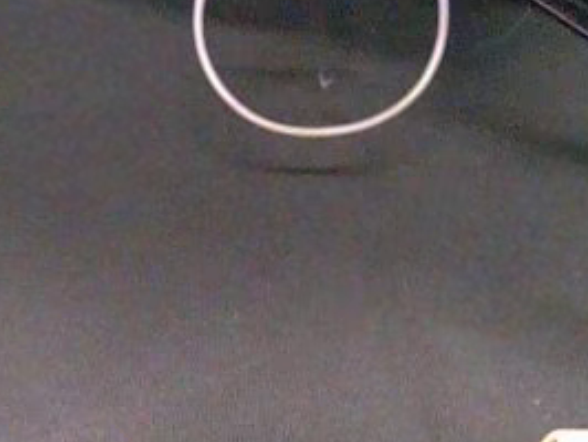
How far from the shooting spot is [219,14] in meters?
0.375

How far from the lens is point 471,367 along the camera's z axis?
28.3 centimetres

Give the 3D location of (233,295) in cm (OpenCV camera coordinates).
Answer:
(-2.0, 2.4, 28.5)

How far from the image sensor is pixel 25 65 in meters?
0.340

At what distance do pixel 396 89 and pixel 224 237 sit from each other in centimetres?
10.4

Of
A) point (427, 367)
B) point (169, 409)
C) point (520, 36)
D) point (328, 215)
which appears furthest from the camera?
point (520, 36)

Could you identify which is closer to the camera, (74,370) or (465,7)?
(74,370)

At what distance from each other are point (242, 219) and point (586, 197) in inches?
5.02

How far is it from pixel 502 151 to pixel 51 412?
0.648 ft

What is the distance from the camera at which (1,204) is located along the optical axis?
294 millimetres

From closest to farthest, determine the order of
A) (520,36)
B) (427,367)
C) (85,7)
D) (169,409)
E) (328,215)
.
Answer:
(169,409) → (427,367) → (328,215) → (85,7) → (520,36)

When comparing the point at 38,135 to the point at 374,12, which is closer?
the point at 38,135

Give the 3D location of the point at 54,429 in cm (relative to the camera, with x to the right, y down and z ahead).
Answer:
(-7.0, 6.1, 24.4)

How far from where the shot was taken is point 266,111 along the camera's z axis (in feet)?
1.122

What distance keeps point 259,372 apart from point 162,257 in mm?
53

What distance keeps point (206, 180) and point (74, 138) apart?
0.052 meters

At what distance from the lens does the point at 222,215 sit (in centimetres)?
30.6

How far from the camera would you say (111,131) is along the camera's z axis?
12.76 inches

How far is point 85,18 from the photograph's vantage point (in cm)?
36.2

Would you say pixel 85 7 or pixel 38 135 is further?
pixel 85 7

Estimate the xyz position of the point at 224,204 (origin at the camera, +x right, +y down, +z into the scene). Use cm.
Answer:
(-2.5, -0.6, 31.0)

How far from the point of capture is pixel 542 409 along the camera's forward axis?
277 millimetres

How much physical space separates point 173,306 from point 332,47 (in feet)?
0.471
